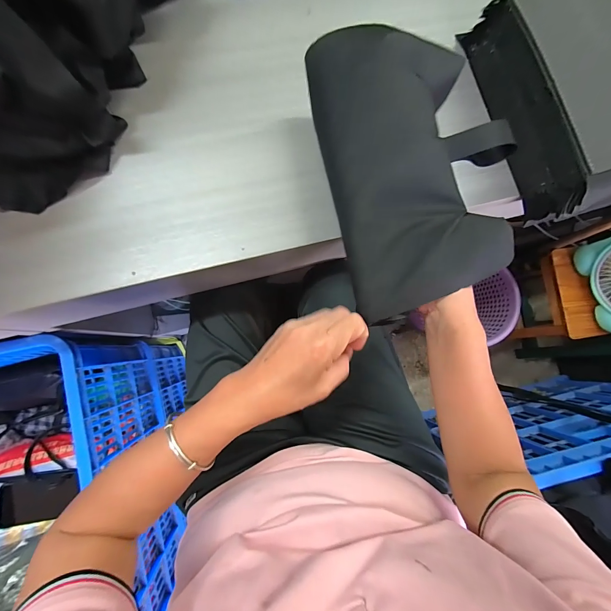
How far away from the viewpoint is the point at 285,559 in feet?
0.86

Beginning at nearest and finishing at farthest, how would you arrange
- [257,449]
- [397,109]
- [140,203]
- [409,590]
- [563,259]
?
[409,590], [397,109], [140,203], [257,449], [563,259]

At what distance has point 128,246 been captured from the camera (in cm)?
36.0

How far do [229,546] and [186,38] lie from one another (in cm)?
59.5

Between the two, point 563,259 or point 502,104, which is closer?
point 502,104

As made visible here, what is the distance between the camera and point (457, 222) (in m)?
0.27

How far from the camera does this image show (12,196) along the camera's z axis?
13.74 inches

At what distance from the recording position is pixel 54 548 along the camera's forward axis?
0.26 m

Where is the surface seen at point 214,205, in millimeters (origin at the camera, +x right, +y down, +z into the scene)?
(-113, -124, 377)

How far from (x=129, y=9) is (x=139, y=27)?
0.076 ft

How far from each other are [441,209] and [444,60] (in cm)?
15.3

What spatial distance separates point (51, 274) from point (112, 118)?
0.633ft

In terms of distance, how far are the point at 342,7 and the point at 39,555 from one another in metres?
0.71

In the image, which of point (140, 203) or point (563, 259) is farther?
point (563, 259)

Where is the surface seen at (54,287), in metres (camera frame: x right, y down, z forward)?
(-0.286, -0.021, 0.347)

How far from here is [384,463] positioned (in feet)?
1.30

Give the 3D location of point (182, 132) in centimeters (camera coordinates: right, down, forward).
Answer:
(-15.8, -22.3, 39.0)

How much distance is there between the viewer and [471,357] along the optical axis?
0.975 feet

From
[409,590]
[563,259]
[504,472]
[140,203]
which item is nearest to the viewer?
[409,590]

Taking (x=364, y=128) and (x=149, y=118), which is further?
(x=149, y=118)

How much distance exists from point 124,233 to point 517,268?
0.95 m

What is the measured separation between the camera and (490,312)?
37.31 inches

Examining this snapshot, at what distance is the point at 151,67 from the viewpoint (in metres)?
0.39
